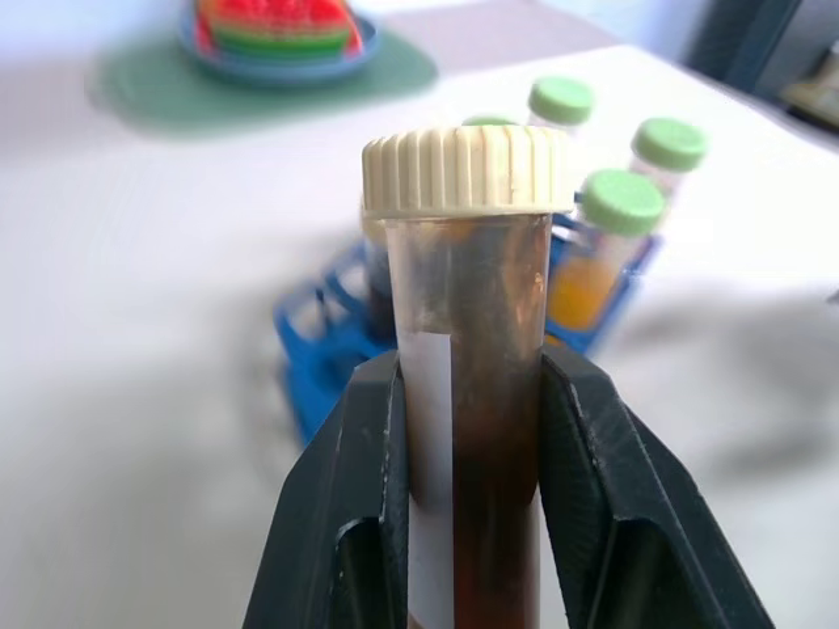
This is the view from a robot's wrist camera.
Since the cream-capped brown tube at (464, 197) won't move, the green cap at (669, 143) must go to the left in the image to meet it.
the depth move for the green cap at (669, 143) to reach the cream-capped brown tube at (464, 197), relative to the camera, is closer
